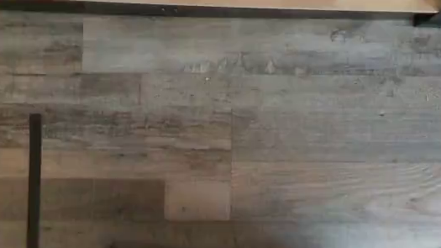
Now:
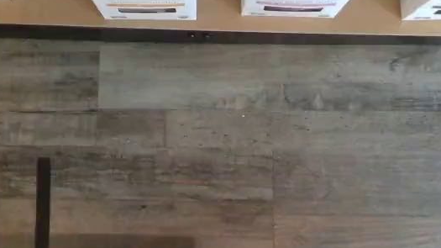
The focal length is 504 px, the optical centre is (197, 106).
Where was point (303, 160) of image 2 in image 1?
[257, 116]
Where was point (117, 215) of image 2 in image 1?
[99, 162]
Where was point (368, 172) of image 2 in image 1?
[310, 126]
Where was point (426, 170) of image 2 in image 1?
[358, 124]
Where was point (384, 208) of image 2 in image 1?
[322, 156]
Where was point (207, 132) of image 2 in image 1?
[175, 92]
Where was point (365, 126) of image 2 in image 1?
[309, 88]
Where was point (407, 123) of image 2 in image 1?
[344, 85]
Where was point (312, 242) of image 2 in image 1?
[263, 184]
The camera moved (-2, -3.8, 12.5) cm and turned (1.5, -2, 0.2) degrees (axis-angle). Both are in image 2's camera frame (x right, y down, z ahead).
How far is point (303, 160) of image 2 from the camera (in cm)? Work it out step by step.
In image 1: (257, 116)
Lens distortion: small
Corrected for the turn = (257, 116) rotated by (-1.5, 2, -0.2) degrees = (275, 129)
Parallax in y = 129 - 160 = -31 px
Pixels from centre = 129 - 106 = 23 px
Depth = (focal length * move down - pixels from centre * move ahead) / parallax = (504 * (-3.8) - 23 * 12.5) / (-31) = (-1915.2 - 287.5) / (-31) = -2202.7 / (-31) = 71.1 cm
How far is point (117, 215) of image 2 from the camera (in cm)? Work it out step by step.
In image 1: (99, 162)
Lens distortion: small
Corrected for the turn = (99, 162) rotated by (-1.5, 2, -0.2) degrees = (117, 175)
Parallax in y = 175 - 215 = -40 px
Pixels from centre = 175 - 106 = 69 px
Depth = (focal length * move down - pixels from centre * move ahead) / parallax = (504 * (-3.8) - 69 * 12.5) / (-40) = (-1915.2 - 862.5) / (-40) = -2777.7 / (-40) = 69.4 cm
